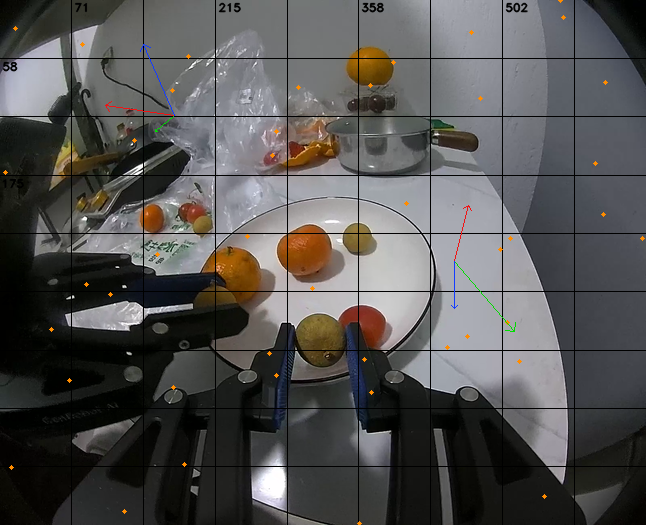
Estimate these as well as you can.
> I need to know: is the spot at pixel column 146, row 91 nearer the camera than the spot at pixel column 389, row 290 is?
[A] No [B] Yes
[A]
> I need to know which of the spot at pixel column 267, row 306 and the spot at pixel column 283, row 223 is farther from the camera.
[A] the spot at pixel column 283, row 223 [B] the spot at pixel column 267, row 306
[A]
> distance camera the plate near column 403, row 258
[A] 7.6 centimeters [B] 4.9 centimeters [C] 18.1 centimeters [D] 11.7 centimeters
[C]
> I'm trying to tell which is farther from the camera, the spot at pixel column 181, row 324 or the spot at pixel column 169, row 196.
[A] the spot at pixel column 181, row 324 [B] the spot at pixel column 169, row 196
[B]
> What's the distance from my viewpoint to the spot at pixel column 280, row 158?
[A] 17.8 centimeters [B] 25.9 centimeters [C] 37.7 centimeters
[C]
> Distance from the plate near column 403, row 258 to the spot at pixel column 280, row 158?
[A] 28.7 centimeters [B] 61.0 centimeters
[A]
